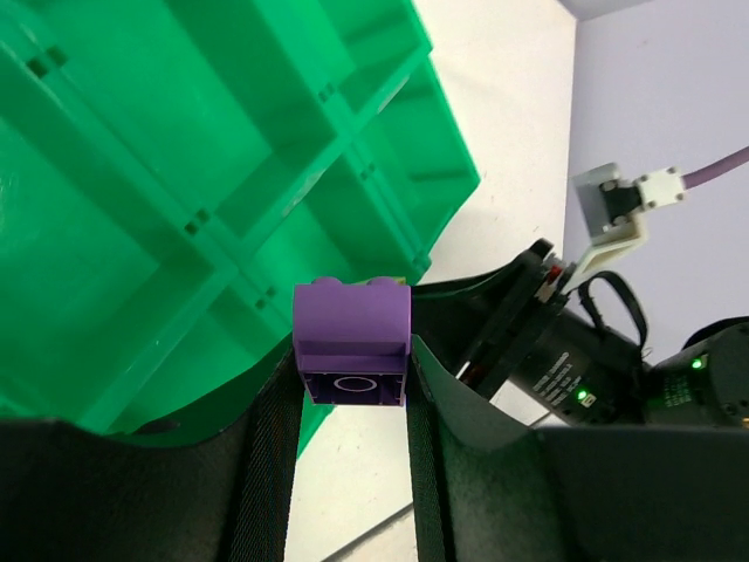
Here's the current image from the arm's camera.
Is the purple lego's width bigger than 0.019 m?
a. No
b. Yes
b

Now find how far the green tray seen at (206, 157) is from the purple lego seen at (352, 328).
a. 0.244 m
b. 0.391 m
a

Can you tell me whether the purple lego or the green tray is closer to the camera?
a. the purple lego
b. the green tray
a

